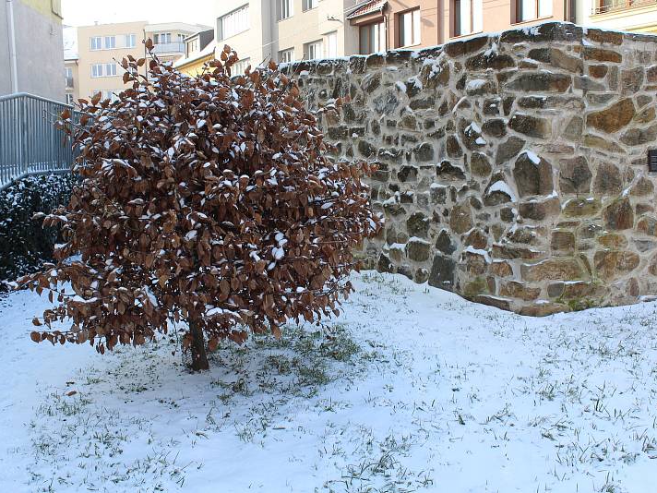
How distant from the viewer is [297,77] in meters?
8.58

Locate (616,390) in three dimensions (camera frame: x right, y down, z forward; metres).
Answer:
(1.92, 0.96, 4.41)

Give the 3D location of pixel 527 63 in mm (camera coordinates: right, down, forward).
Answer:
(1824, -1680, 6055)

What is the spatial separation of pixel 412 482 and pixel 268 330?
2.64m

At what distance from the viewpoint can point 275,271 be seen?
13.5 ft

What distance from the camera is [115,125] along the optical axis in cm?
428

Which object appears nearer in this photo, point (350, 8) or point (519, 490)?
point (519, 490)

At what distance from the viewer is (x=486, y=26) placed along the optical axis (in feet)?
68.9

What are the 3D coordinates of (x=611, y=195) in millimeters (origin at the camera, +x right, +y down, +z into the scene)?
(2752, -498, 6430)

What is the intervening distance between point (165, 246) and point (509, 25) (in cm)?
1845

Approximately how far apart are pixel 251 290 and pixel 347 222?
2.78 feet

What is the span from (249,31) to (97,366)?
1123 inches

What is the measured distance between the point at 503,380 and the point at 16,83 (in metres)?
11.3

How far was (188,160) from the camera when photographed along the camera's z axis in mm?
4083

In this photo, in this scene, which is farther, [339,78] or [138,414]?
[339,78]

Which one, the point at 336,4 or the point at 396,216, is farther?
the point at 336,4

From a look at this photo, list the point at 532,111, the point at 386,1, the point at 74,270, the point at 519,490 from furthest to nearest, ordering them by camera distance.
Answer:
the point at 386,1 > the point at 532,111 > the point at 74,270 > the point at 519,490

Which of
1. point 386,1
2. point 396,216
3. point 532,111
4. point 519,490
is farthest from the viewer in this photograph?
point 386,1

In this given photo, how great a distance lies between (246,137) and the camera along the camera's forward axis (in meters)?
4.30

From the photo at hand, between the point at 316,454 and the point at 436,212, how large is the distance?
3.93 meters

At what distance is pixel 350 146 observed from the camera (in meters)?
8.19

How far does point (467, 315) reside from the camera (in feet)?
20.6

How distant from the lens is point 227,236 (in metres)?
4.01
